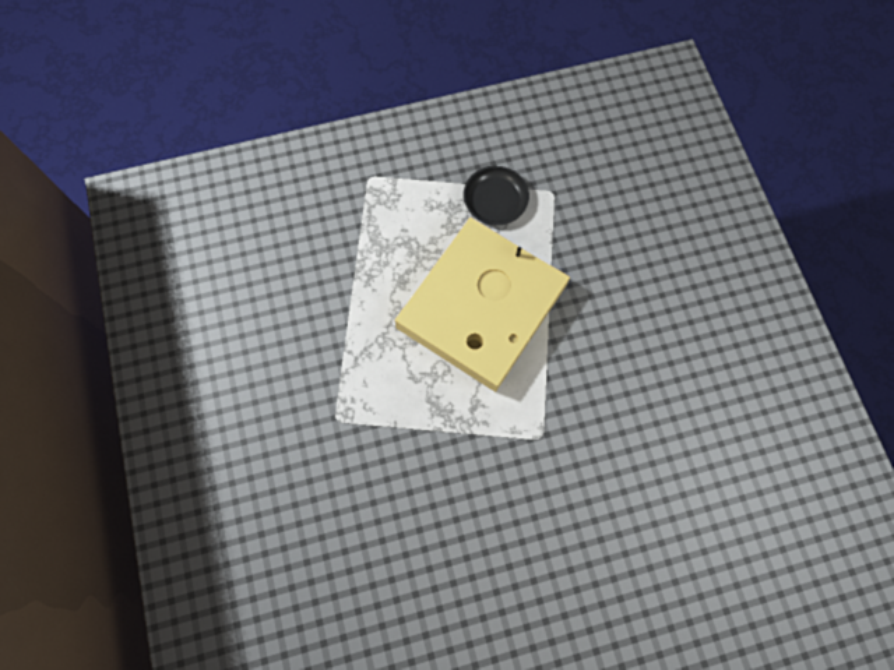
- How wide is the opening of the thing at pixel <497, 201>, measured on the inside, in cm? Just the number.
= 8
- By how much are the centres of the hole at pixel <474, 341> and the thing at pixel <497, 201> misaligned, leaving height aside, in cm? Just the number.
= 21
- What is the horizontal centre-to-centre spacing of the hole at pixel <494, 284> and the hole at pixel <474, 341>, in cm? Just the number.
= 8
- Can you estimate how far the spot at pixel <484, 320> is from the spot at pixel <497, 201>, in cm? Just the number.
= 18
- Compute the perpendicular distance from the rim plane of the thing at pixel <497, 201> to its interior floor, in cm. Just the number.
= 1
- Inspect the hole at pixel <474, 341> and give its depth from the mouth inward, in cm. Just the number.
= 3
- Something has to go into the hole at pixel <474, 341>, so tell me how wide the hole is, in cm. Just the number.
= 2
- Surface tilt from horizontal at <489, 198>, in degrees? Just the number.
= 0
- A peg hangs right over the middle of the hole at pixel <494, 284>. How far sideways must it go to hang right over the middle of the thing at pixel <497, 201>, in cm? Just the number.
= 14
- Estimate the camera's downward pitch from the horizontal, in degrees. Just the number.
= 72
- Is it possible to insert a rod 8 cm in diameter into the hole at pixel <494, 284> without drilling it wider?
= no
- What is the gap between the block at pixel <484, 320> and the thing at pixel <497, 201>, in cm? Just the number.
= 1
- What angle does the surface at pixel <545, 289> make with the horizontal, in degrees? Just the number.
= 0
